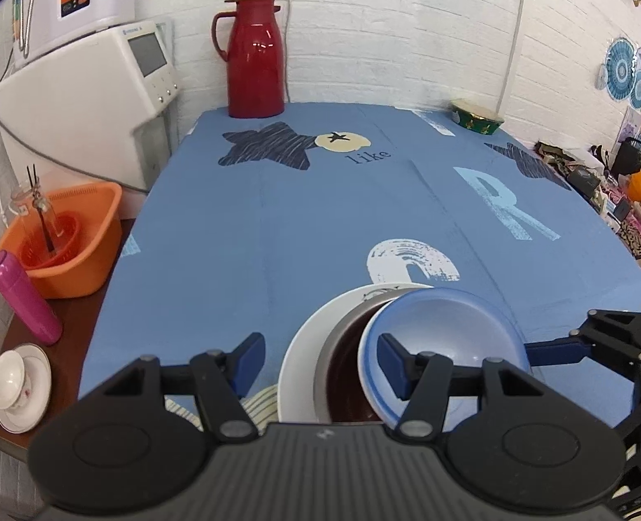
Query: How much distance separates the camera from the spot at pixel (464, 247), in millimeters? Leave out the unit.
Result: 345
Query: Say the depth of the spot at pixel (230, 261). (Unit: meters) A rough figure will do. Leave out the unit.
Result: 0.31
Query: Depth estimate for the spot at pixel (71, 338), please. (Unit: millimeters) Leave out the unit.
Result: 387
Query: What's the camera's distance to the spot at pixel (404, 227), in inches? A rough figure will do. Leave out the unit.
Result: 14
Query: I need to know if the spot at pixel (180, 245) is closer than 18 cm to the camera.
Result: no
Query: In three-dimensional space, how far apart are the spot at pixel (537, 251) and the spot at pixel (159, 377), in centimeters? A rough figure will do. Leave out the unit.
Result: 45
